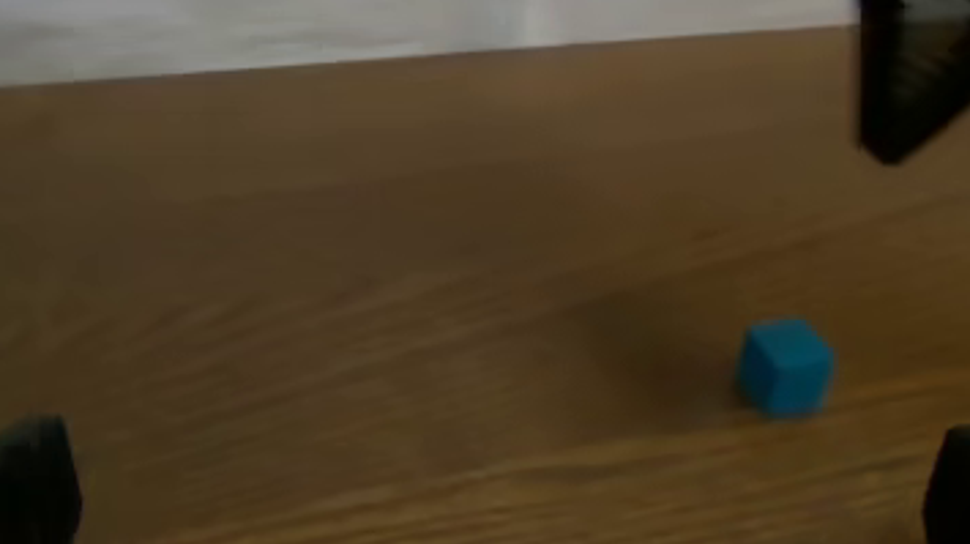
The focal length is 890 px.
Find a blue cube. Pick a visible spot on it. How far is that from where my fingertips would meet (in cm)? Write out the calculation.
Where the fingertips would meet: at (493, 480), depth ≈ 9.6 cm
Blue cube: at (788, 356), depth ≈ 35.6 cm
Ahead = object depth - fingertip depth = 35.6 - 9.6 = 26.0 cm
Right of the fingertips ≈ 11.9 cm
Down from the fingertips ≈ 4.6 cm
Straight-line distance = √(ahead² + right² + down²) = √(26.0² + 11.9² + 4.6²) = 29.0 cm
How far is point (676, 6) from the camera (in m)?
0.72
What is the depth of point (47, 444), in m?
0.09
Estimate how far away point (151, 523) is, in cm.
30.0
